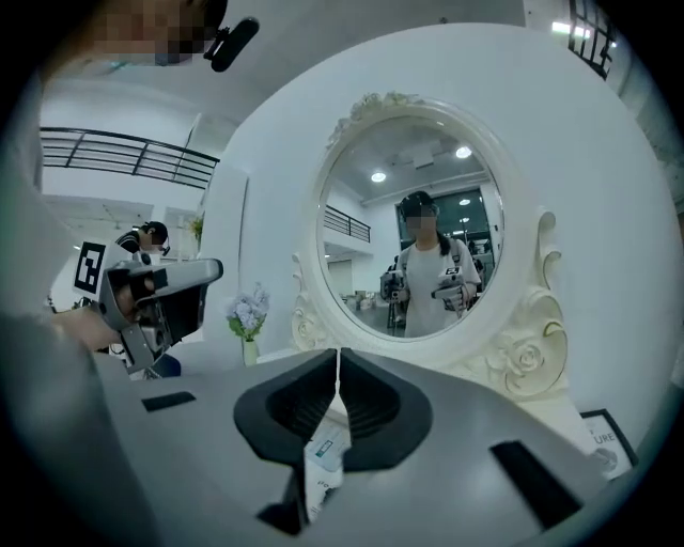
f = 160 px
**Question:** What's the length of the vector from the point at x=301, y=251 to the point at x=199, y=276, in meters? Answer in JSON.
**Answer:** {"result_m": 0.344}

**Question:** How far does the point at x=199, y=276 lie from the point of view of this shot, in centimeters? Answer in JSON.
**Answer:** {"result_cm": 14.1}

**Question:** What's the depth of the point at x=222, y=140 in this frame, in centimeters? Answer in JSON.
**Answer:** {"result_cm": 277.8}

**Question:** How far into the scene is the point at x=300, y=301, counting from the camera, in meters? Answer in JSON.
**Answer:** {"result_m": 0.479}

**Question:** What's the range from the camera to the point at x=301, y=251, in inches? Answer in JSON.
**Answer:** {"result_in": 18.8}

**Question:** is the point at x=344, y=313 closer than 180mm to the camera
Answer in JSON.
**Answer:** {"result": false}

